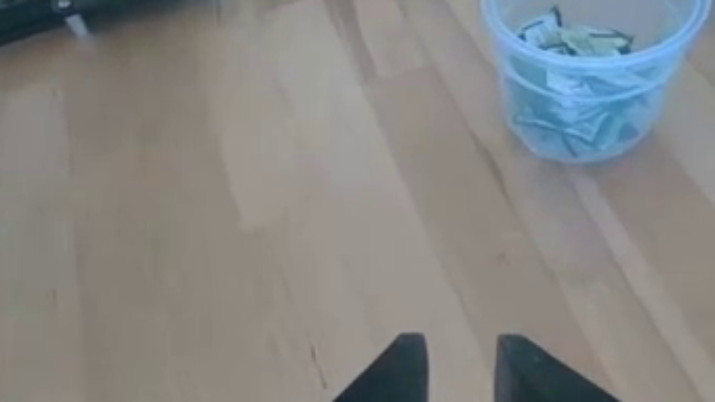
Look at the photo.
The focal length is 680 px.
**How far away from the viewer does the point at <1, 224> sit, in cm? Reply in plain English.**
From where the picture was taken, the point at <1, 224> is about 41.9 cm away.

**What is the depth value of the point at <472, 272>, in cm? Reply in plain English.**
The estimated depth of the point at <472, 272> from the camera is 34.0 cm.

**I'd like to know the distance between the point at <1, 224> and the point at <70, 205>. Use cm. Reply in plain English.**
Measured point to point, the point at <1, 224> and the point at <70, 205> are 4.3 cm apart.

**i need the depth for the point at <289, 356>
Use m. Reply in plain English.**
The depth of the point at <289, 356> is 0.328 m.

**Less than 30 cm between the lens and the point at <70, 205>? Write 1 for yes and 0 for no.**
0

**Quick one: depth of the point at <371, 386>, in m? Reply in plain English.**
From the lens, the point at <371, 386> is about 0.084 m away.

